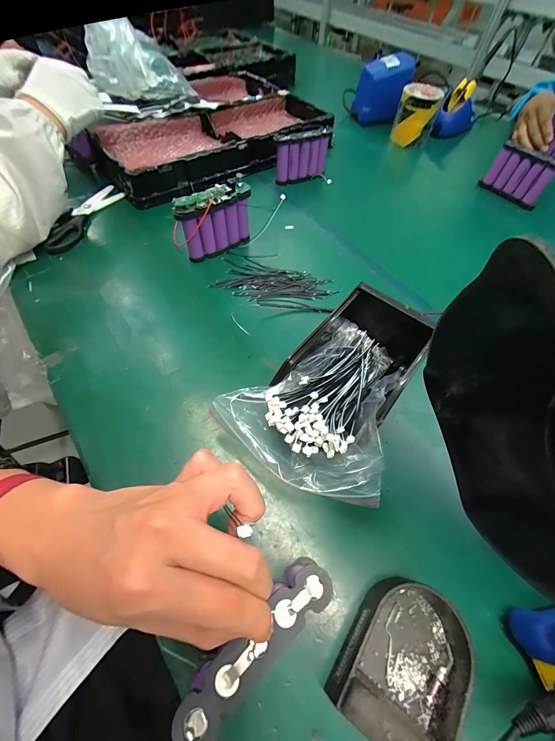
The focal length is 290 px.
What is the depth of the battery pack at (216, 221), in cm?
43.4
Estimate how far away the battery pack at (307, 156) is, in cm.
56.6
